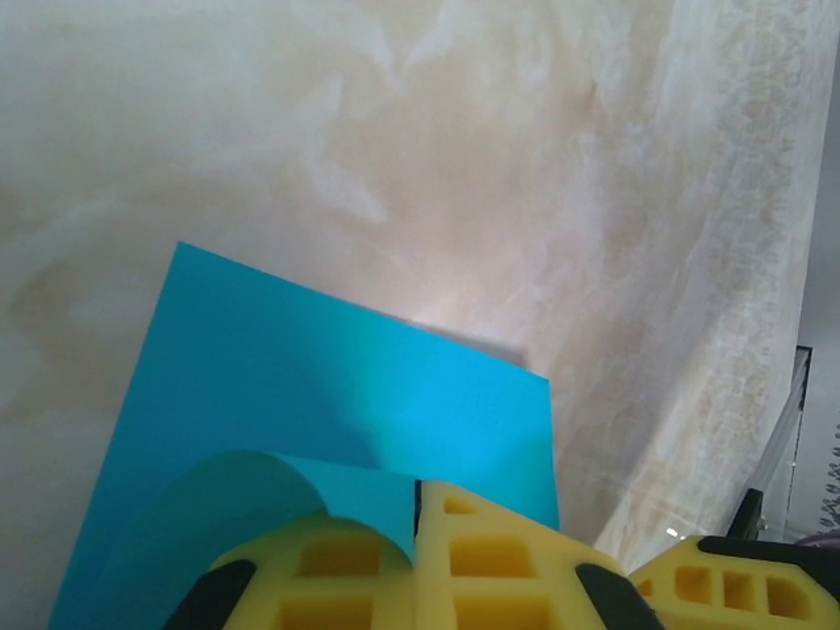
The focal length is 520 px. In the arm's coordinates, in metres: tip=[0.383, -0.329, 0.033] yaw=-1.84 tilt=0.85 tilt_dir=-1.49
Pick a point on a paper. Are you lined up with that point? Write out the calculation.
Paper: at (328, 381)
Where the gripper would land if it went straight down: (364, 481)
Offset right in the picture ≈ -0.007 m
Offset up in the picture ≈ 0.023 m
Picture right, in the arm's axes = (cos(yaw), sin(yaw)) = (cos(-1.84), sin(-1.84)) = (-0.266, -0.964)
Picture up, in the arm's axes = (-sin(yaw), cos(yaw)) = (0.964, -0.266)
Move = offset right × picture right + offset up × picture up = -0.007 × (-0.266, -0.964) + 0.023 × (0.964, -0.266) = (0.024, 0.001) m
Target = tip + move = (0.383, -0.329) + (0.024, 0.001) = (0.407, -0.328) m
Length of the move = √(0.024² + 0.001²) = 0.024 m
Lined up (within 0.02 m)? 0.024 ≥ 0.02, so no
